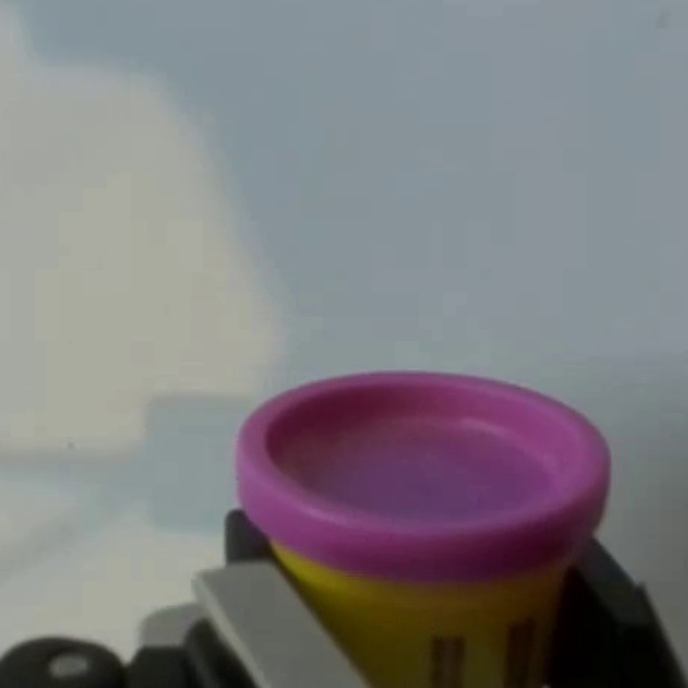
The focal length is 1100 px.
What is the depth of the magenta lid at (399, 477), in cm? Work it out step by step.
True size ≈ 4.5 cm
Opposite edges: (238, 477), (607, 477)
Size in pixels = 607 - 238 = 369 px
Depth = focal length · true size / size in pixels = 1100 · 4.5 / 369 = 13.4 cm
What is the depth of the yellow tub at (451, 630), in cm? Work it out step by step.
True size ≈ 3.8 cm
Opposite edges: (265, 537), (557, 621)
Size in pixels = √((557 - 265)² + (621 - 537)²) = 304 px
Depth = focal length · true size / size in pixels = 1100 · 3.8 / 304 = 13.8 cm
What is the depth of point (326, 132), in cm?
19.7
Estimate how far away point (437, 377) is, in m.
0.16
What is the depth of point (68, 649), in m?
0.12
